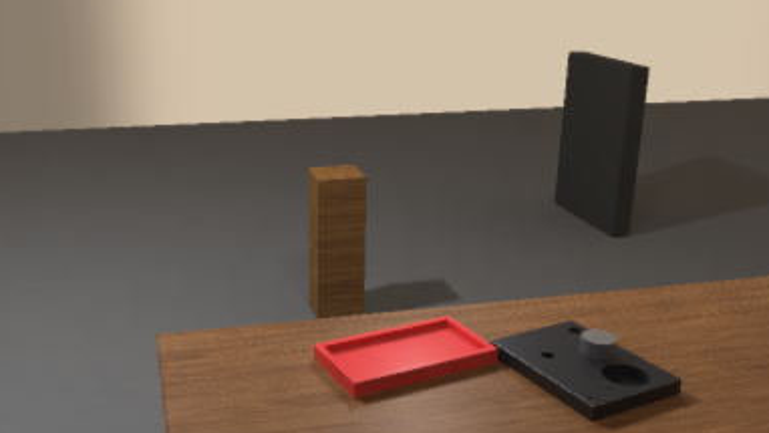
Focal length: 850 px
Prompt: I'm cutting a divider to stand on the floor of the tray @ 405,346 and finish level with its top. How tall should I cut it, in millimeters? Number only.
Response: 8

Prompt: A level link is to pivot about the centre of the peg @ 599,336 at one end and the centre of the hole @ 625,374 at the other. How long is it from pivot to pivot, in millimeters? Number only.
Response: 49

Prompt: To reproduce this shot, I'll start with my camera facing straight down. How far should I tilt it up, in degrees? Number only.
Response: 72

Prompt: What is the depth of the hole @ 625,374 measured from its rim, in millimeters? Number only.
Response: 12

